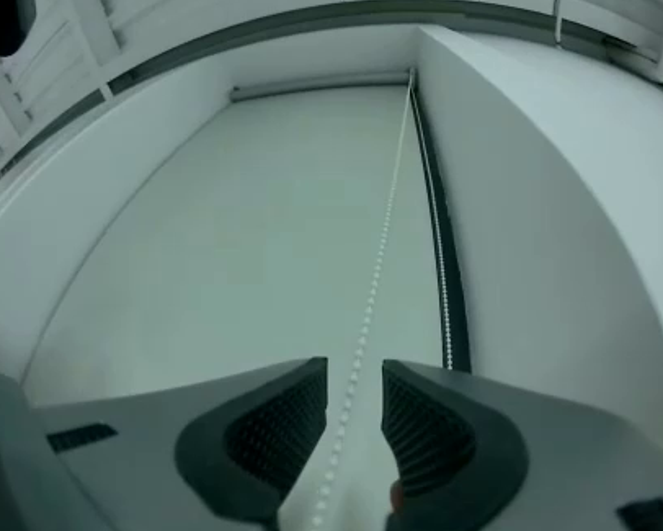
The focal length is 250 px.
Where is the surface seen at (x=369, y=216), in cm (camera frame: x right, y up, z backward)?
(6.3, 8.0, -39.3)

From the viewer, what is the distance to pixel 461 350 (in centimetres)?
26.6

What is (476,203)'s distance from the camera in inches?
10.92

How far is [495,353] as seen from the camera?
0.215 metres

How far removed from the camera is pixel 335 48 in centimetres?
70.1

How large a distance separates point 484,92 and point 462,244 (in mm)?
202

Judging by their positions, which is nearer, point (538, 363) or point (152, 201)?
point (538, 363)

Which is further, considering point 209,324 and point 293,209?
point 293,209

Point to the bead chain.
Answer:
[378,254]

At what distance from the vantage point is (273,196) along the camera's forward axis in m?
0.454

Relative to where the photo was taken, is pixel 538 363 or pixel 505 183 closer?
pixel 538 363

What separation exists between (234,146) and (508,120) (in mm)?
644

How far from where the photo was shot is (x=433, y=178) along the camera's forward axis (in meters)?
0.429

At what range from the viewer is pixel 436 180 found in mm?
427

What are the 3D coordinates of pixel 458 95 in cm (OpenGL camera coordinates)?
(19.7, 26.2, -30.1)

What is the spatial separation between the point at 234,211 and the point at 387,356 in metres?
0.367

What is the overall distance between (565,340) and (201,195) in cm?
61.0

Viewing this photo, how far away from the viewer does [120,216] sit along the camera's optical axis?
0.513 metres
